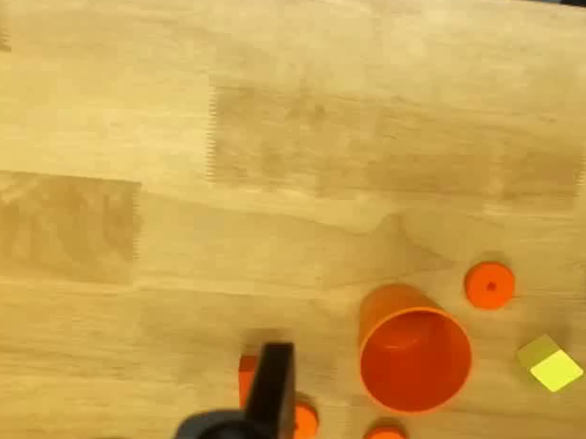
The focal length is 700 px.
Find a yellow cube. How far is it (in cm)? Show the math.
Position in the image: (545, 360)
Edges: (529, 344), (569, 383)
Apparent size = sqrt((569 - 529)^2 + (383 - 344)^2) = 56 px
Physical size ≈ 4.1 cm
Distance from the camera = focal length * physical size / apparent size = 700 * 4.1 / 56 = 51.2 cm
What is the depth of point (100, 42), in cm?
45.2
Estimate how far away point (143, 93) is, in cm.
46.4
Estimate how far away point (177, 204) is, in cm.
49.0
